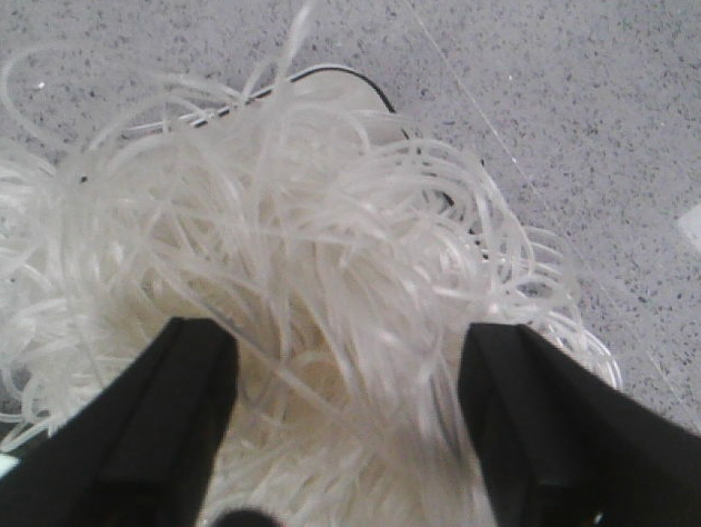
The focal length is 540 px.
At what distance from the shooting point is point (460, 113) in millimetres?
241

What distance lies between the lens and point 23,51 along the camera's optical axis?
0.212 meters

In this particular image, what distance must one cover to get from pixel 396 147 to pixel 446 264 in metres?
0.043

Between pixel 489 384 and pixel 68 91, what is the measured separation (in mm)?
198

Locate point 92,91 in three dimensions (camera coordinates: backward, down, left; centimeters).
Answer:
(-21.5, -6.8, 10.2)

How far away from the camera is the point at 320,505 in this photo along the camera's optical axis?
0.120 m

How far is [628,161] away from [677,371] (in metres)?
0.094

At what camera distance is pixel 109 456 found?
2.94 inches

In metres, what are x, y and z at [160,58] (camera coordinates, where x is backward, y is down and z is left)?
(-0.222, -0.084, 0.078)

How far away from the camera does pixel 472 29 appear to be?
251mm

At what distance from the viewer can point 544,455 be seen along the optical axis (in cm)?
8.0

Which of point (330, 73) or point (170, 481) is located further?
point (330, 73)

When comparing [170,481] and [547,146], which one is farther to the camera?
[547,146]

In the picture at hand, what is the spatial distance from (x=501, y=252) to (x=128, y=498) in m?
0.173

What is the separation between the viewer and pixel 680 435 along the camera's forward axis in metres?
0.075

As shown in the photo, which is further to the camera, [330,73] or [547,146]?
[547,146]

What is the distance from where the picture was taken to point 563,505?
77mm
